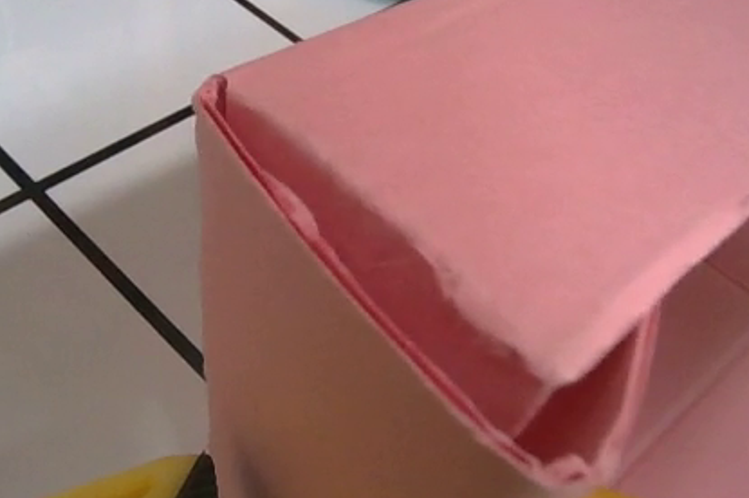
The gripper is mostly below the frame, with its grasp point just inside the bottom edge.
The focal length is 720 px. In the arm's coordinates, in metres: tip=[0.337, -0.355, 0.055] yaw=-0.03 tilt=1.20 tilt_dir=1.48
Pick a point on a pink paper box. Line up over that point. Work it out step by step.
Pink paper box: pixel (518, 208)
Spot straight below the gripper: (339, 489)
Error right in the picture ≈ 0.006 m
Error up in the picture ≈ 0.003 m
Picture right, in the arm's axes = (cos(yaw), sin(yaw)) = (cos(-0.03), sin(-0.03)) = (1.000, -0.030)
Picture up, in the arm's axes = (-sin(yaw), cos(yaw)) = (0.030, 1.000)
Move = error right × picture right + error up × picture up = 0.006 × (1.000, -0.030) + 0.003 × (0.030, 1.000) = (0.006, 0.003) m
New position = tip + move = (0.337, -0.355) + (0.006, 0.003) = (0.343, -0.352) m
Distance to move = √(0.006² + 0.003²) = 0.007 m
Already lined up (within 0.02 m)? 0.007 < 0.02, so yes
